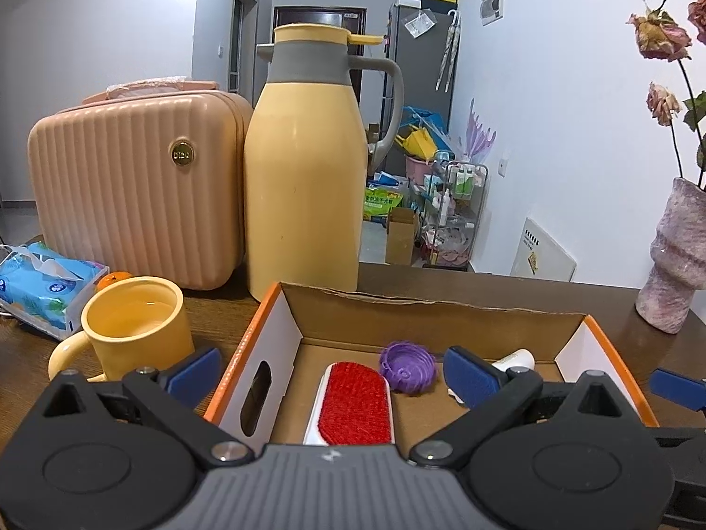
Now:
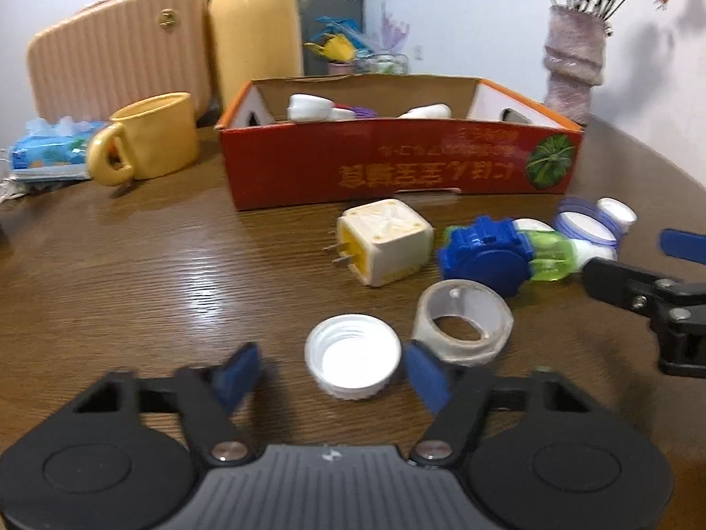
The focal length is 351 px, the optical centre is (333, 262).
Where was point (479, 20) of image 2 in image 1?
[574, 148]
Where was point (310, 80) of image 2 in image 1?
[361, 299]
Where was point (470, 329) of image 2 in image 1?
out of view
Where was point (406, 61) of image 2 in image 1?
[487, 173]
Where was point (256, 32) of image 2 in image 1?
[300, 196]
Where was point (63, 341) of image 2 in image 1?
out of view
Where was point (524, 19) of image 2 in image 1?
[625, 160]
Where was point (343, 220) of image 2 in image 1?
out of view
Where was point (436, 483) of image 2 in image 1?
on the gripper
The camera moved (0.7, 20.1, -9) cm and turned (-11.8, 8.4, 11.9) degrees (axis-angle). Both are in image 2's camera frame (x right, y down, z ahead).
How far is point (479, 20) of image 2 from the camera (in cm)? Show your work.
In image 1: (574, 148)
Lens distortion: too large to triangulate
Depth ≈ 105.2 cm
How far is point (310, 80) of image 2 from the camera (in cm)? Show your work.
In image 1: (361, 299)
Lens distortion: too large to triangulate
Depth ≈ 40.9 cm
